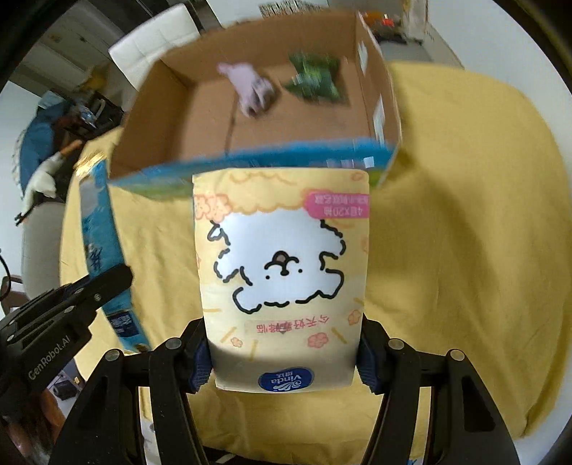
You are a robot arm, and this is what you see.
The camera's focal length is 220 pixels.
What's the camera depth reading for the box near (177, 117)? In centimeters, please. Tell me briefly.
The depth is 32.5 centimeters.

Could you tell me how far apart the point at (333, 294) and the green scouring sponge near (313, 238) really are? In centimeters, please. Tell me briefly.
I'd need a view that shows the green scouring sponge, and this one doesn't.

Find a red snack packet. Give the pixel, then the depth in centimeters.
I don't see the red snack packet anywhere in the frame.

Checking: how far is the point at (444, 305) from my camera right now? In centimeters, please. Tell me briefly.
Approximately 22.7 centimeters.

